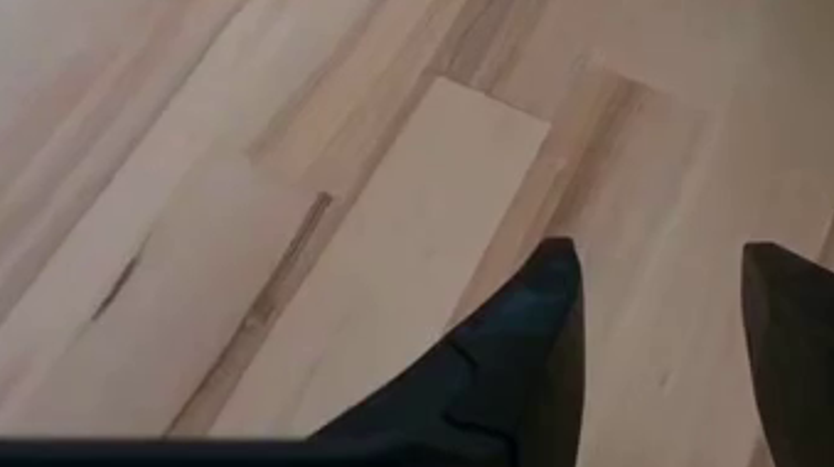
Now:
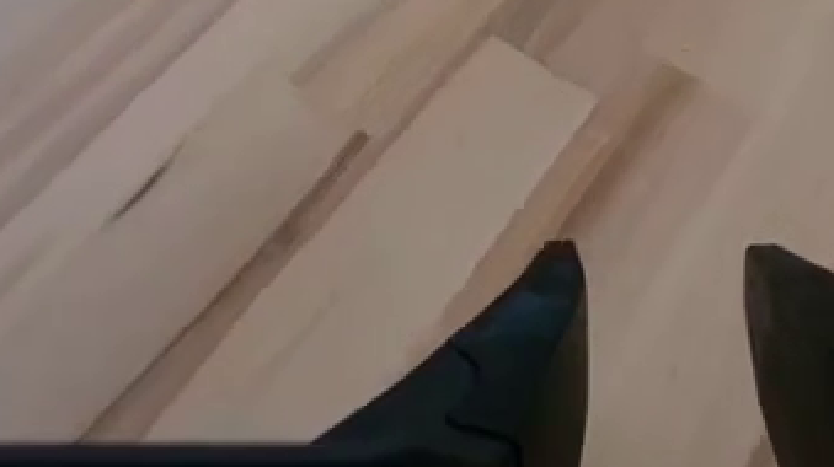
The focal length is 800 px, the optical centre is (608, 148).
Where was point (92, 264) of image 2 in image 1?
[77, 368]
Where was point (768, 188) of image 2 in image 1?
[732, 183]
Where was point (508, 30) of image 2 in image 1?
[453, 69]
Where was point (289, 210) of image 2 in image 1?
[262, 283]
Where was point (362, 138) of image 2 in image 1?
[326, 200]
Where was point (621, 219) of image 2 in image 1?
[590, 239]
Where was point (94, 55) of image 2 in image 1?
[51, 161]
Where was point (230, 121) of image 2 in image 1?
[192, 205]
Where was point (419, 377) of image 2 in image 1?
on the gripper
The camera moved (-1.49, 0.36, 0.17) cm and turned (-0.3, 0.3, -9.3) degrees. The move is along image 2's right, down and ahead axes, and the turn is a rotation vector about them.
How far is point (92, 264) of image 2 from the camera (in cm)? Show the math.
Match in image 1: (77, 368)
Lens distortion: small
Corrected for the turn = (77, 368) rotated by (0.3, -0.3, 9.3) degrees = (43, 275)
Parallax in x = 43 - 92 = -49 px
Pixels from centre = 43 - 608 = -565 px
Depth = (focal length × move right - pixels from centre × move ahead) / parallax = (800 × (-1.49) - (-565) × 0.17) / (-49) = (-1192 - (-96.05)) / (-49) = -1095.95 / (-49) = 22.4 cm
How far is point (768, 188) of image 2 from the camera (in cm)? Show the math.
Match in image 1: (732, 183)
Lens distortion: small
Corrected for the turn = (732, 183) rotated by (0.3, -0.3, 9.3) degrees = (721, 198)
Parallax in x = 721 - 768 = -47 px
Pixels from centre = 721 - 608 = 113 px
Depth = (focal length × move right - pixels from centre × move ahead) / parallax = (800 × (-1.49) - 113 × 0.17) / (-47) = (-1192 - 19.21) / (-47) = -1211.21 / (-47) = 25.8 cm
